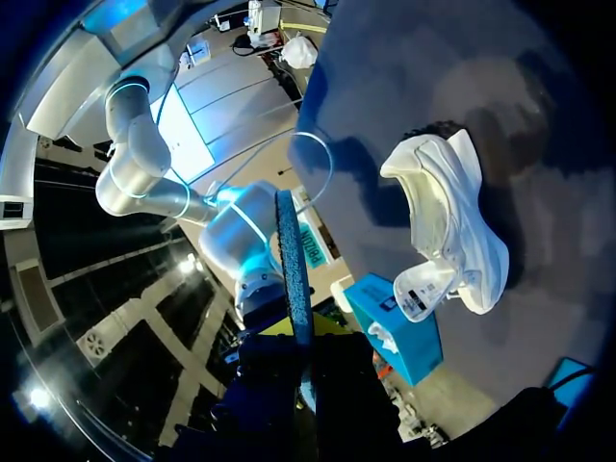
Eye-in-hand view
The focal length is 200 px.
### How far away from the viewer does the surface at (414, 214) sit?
Depth: 238 mm.

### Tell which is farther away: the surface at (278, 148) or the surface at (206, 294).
I'd go with the surface at (206, 294).

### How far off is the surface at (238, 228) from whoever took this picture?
Roughly 322 mm.

